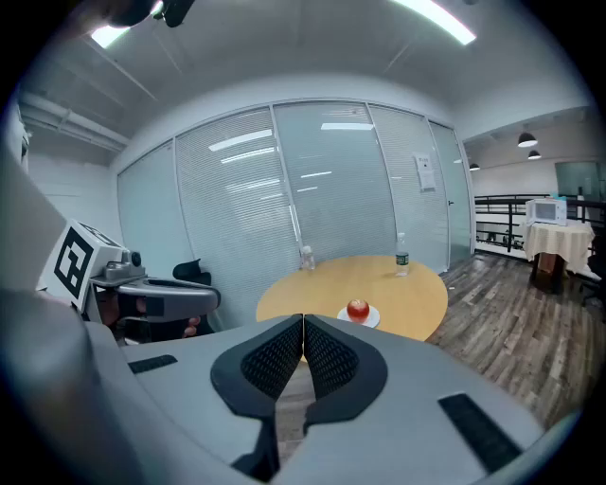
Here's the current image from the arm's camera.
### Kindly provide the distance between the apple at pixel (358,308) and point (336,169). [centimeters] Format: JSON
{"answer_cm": 124}

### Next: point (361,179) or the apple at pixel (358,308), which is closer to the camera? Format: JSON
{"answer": "apple at pixel (358,308)"}

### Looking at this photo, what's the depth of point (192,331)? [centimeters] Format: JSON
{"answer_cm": 14}

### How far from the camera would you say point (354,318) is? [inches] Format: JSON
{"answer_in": 17}

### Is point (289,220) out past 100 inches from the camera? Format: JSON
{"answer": false}

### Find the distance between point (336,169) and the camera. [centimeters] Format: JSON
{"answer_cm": 125}

